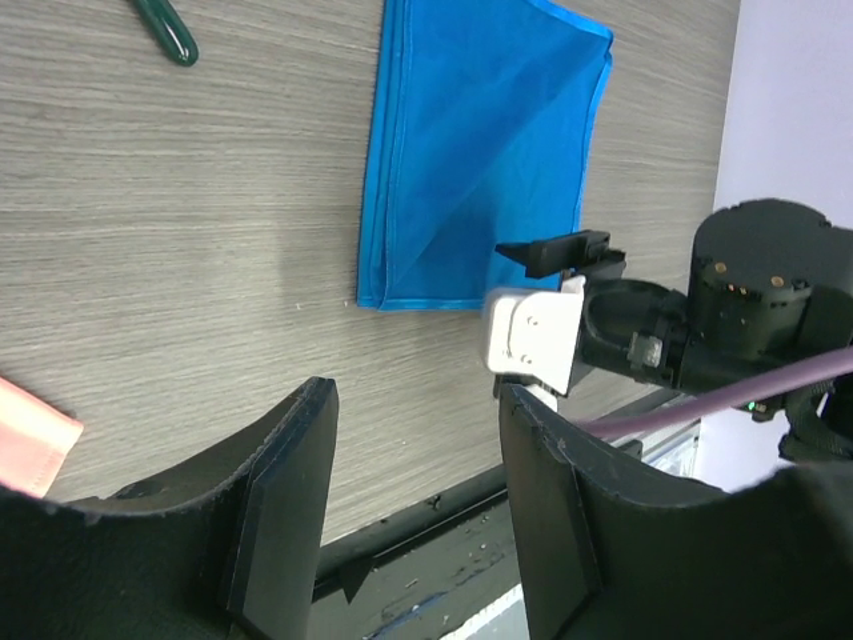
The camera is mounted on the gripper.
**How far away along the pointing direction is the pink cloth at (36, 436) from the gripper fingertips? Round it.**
about 3cm

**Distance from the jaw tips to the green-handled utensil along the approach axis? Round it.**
about 18cm

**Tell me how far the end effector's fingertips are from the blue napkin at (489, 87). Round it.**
about 32cm

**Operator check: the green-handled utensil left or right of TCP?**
left

